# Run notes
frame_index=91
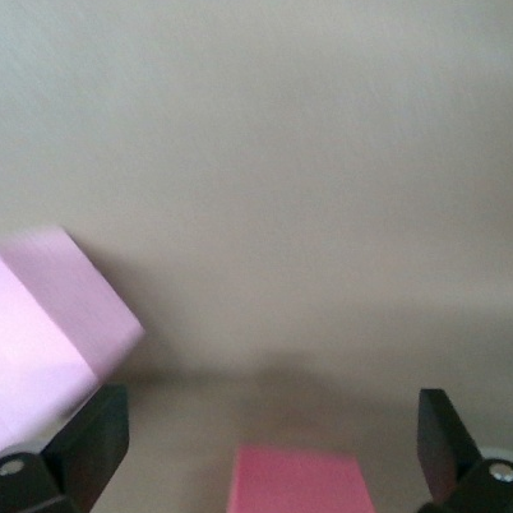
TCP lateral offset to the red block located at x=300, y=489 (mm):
8 right
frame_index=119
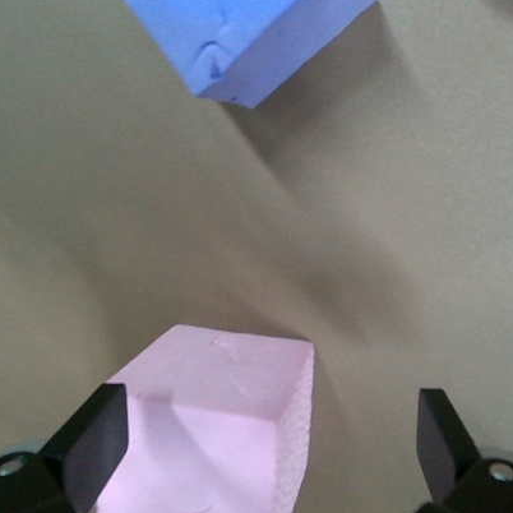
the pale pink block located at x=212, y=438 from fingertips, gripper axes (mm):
19 left; 3 down; 11 back
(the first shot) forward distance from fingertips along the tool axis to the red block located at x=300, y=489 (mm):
41
